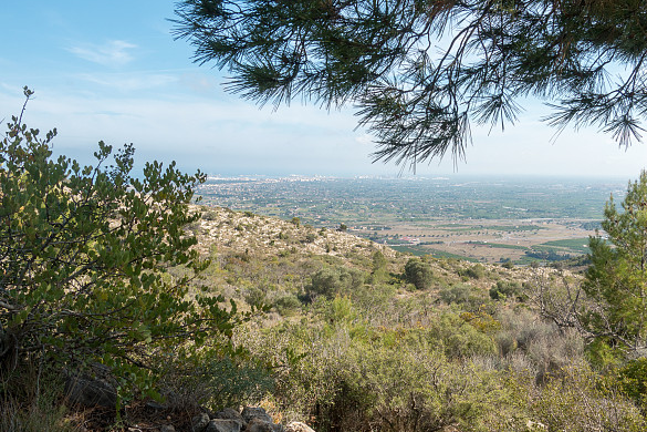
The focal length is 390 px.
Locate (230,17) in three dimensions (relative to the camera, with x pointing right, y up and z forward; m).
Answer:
(-0.57, 1.23, 2.54)

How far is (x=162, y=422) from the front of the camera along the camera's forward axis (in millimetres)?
2603

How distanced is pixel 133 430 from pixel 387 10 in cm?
299

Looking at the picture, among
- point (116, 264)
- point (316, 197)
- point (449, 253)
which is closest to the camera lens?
point (116, 264)

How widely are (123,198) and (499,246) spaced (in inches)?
2062

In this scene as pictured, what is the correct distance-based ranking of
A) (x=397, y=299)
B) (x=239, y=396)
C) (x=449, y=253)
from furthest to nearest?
1. (x=449, y=253)
2. (x=397, y=299)
3. (x=239, y=396)

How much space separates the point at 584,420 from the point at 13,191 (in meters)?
3.74

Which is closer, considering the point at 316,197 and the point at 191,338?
the point at 191,338

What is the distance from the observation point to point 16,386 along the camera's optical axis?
2.34 metres

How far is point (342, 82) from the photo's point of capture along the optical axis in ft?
9.01

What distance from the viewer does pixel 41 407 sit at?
7.18 ft

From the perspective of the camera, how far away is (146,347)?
264 cm

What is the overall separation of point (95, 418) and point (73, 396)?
203 mm

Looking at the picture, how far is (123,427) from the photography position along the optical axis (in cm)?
244

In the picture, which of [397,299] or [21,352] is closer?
[21,352]

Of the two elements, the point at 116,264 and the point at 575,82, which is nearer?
the point at 116,264

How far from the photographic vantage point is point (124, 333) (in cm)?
228

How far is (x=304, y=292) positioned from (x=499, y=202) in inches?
2430

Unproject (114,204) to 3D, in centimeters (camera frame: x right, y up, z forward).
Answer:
(-127, 7, 252)

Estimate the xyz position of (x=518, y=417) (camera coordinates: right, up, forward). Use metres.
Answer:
(1.62, -1.66, 3.07)

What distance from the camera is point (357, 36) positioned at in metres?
2.50

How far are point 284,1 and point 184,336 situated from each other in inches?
78.0

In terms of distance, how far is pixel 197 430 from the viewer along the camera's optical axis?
258 centimetres
